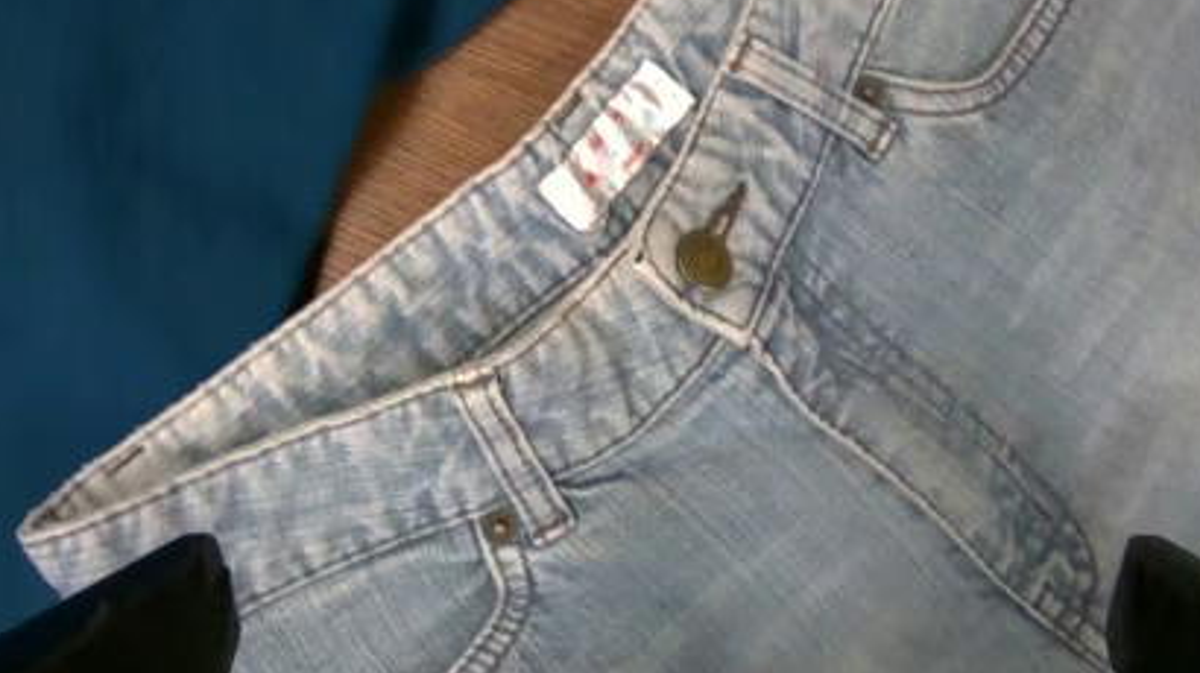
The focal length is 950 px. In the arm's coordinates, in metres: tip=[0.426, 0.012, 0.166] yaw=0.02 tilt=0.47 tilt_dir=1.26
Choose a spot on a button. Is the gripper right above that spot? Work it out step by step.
Button: at (703, 258)
Where the gripper would land: (575, 364)
Error right in the image ≈ 0.036 m
Error up in the image ≈ 0.029 m
Image right, in the arm's axes = (cos(yaw), sin(yaw)) = (cos(0.02), sin(0.02)) = (1.000, 0.020)
Image up, in the arm's axes = (-sin(yaw), cos(yaw)) = (-0.020, 1.000)
Move = error right * image right + error up * image up = 0.036 * (1.000, 0.020) + 0.029 * (-0.020, 1.000) = (0.035, 0.030) m
Goal = tip + move = (0.426, 0.012) + (0.035, 0.030) = (0.461, 0.042) m
Length of the move = sqrt(0.035^2 + 0.030^2) = 0.046 m
Lined up (within 0.02 m)? 0.046 >= 0.02, so no
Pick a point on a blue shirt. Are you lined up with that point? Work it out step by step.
Blue shirt: at (36, 68)
Where the gripper would land: (575, 364)
Error right in the image ≈ -0.123 m
Error up in the image ≈ 0.071 m
Image right, in the arm's axes = (cos(yaw), sin(yaw)) = (cos(0.02), sin(0.02)) = (1.000, 0.020)
Image up, in the arm's axes = (-sin(yaw), cos(yaw)) = (-0.020, 1.000)
Move = error right * image right + error up * image up = -0.123 * (1.000, 0.020) + 0.071 * (-0.020, 1.000) = (-0.124, 0.069) m
Goal = tip + move = (0.426, 0.012) + (-0.124, 0.069) = (0.302, 0.081) m
Length of the move = sqrt((-0.124)^2 + 0.069^2) = 0.142 m
Lined up (within 0.02 m)? 0.142 >= 0.02, so no
